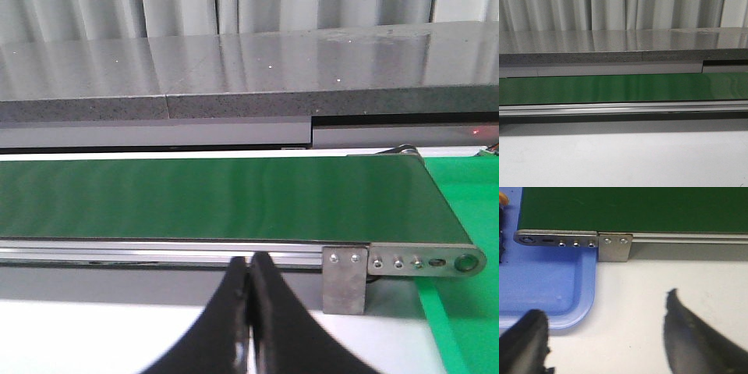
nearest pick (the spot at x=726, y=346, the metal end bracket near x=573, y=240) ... the spot at x=726, y=346
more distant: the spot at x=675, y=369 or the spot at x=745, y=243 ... the spot at x=745, y=243
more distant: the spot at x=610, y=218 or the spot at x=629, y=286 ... the spot at x=629, y=286
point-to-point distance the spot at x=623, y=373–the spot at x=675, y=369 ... 23 cm
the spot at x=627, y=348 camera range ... 33 cm
